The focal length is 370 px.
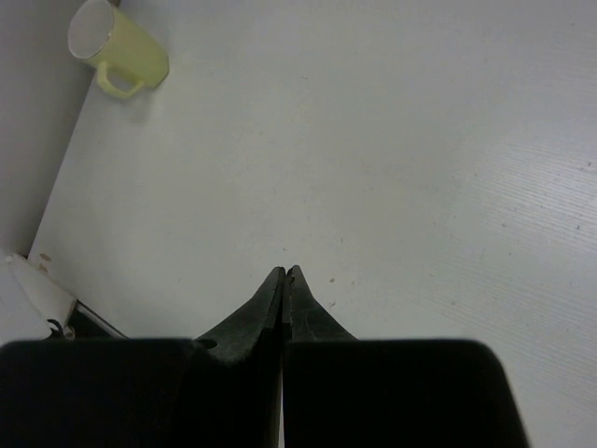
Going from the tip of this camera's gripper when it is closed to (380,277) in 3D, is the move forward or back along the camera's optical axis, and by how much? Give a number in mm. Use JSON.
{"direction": "forward", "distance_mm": 249}

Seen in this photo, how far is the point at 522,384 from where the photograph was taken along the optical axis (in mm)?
336

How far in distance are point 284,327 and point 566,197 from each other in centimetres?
35.5

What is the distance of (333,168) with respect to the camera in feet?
1.414

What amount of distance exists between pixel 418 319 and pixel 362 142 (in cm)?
20.2

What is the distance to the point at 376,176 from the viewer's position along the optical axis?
16.10 inches

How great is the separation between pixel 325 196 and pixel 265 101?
0.508 feet

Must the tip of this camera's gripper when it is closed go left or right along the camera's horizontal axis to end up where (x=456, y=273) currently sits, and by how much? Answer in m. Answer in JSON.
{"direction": "right", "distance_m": 0.161}

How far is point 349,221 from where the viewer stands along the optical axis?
41.7 centimetres

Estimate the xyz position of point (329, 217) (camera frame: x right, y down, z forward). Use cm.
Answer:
(3.4, -1.0, 42.7)

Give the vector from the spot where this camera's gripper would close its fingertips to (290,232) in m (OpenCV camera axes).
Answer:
(-0.007, -0.012, 0.296)

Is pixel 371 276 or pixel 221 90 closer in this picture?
pixel 371 276

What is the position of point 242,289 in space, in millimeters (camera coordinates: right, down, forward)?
(-73, 79, 464)

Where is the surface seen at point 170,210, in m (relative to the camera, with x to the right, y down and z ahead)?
(-0.185, -0.023, 0.524)

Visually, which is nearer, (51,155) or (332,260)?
(332,260)

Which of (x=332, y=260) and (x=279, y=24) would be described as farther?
(x=279, y=24)

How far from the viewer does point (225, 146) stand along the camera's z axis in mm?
497

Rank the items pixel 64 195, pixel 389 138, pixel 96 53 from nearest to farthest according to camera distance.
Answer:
pixel 389 138
pixel 96 53
pixel 64 195

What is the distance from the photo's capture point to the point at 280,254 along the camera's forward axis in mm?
448

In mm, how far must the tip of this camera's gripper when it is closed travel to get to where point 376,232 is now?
270

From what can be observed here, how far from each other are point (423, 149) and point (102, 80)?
40.5 centimetres

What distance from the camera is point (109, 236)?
1.864 feet

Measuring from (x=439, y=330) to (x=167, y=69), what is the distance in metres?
0.515

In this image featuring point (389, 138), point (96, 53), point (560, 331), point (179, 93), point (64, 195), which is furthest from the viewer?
point (64, 195)

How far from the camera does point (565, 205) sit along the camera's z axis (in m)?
0.335

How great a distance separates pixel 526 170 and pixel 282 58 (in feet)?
1.038

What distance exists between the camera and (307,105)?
45.3cm
